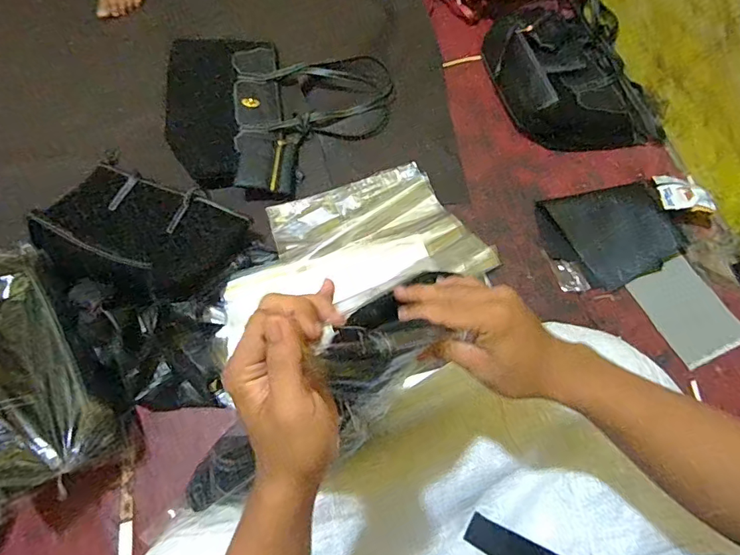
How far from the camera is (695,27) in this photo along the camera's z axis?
0.834 metres

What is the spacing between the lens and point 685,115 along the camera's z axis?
2.982 ft

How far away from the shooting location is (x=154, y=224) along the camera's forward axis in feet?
2.775

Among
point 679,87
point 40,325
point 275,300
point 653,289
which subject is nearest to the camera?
point 275,300

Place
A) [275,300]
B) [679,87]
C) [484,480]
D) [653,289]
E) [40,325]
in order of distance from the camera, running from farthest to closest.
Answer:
[679,87]
[653,289]
[40,325]
[484,480]
[275,300]

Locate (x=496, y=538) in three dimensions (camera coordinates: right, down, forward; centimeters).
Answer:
(13.8, 28.2, 52.3)

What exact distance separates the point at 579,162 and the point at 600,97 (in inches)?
6.18

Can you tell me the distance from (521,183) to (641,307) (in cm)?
31.6

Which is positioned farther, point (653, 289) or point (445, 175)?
point (445, 175)

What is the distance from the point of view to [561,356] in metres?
0.358

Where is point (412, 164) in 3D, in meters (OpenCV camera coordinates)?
(0.089, -0.233, 0.954)

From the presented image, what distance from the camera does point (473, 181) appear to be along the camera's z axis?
0.933 metres

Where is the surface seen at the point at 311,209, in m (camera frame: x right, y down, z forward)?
(-0.112, -0.135, 0.922)

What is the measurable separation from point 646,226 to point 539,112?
324 mm

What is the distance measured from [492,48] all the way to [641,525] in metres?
0.974

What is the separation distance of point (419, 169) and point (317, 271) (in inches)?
12.31

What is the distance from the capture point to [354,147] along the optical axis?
980 mm

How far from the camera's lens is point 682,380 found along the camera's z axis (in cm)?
76.2

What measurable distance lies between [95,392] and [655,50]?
3.982 feet

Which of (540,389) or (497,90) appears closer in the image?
(540,389)

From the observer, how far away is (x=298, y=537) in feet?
1.010

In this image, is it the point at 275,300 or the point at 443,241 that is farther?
the point at 443,241

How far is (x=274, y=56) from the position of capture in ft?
3.744
